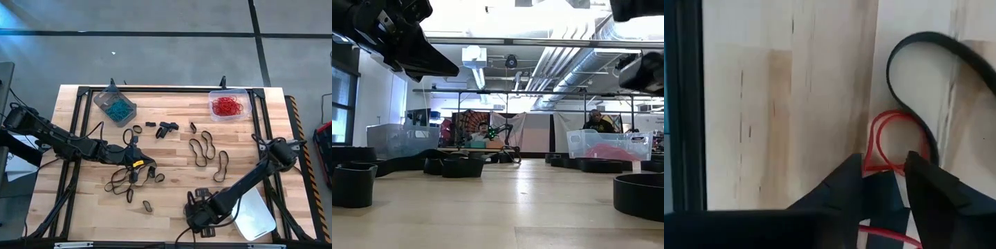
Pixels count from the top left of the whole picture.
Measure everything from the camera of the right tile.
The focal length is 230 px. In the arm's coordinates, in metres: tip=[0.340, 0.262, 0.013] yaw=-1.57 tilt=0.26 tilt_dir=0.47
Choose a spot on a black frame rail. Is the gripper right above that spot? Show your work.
Black frame rail: at (684, 102)
Spot straight below the gripper: (887, 153)
Error right in the image: about -0.117 m
Error up in the image: about 0.027 m
Image right, in the arm's axes = (cos(yaw), sin(yaw)) = (cos(-1.57), sin(-1.57)) = (0.001, -1.000)
Image up, in the arm's axes = (-sin(yaw), cos(yaw)) = (1.000, 0.001)
Move = error right * image right + error up * image up = -0.117 * (0.001, -1.000) + 0.027 * (1.000, 0.001) = (0.027, 0.117) m
Goal = tip + move = (0.340, 0.262) + (0.027, 0.117) = (0.367, 0.379) m
Length of the move = sqrt(0.027^2 + 0.117^2) = 0.120 m
Lined up (within 0.02 m)? 0.120 >= 0.02, so no
